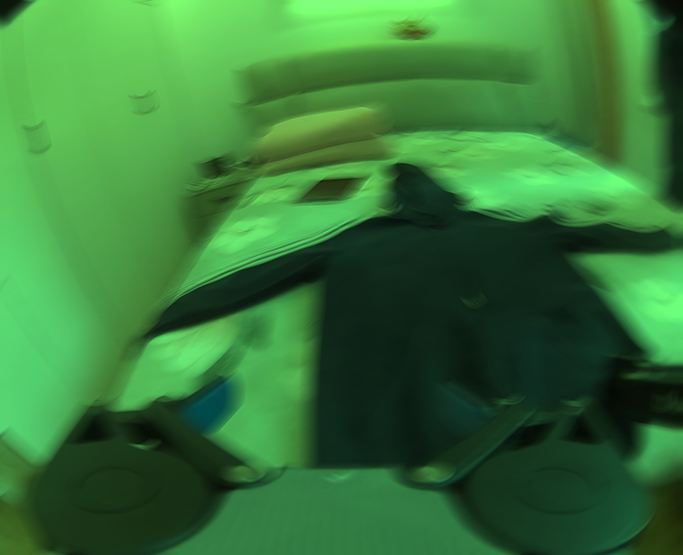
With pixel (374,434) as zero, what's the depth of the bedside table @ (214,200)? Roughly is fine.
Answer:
1487 mm
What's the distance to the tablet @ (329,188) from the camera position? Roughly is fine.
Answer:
993 mm
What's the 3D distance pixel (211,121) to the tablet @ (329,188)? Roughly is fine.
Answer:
1481 mm
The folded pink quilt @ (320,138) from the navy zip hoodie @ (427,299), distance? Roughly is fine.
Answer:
1058 mm
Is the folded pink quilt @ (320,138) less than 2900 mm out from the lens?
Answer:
yes
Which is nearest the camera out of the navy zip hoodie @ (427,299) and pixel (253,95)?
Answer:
the navy zip hoodie @ (427,299)
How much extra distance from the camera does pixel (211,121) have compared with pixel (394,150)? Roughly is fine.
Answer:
541 mm
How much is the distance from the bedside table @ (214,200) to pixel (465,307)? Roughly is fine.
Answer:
1771 mm
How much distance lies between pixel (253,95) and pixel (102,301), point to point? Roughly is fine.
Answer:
1419 mm
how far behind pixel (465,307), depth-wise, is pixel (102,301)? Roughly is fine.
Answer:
649 mm
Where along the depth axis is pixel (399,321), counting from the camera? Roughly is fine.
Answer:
451 mm
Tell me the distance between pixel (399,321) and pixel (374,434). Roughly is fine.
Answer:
182 mm
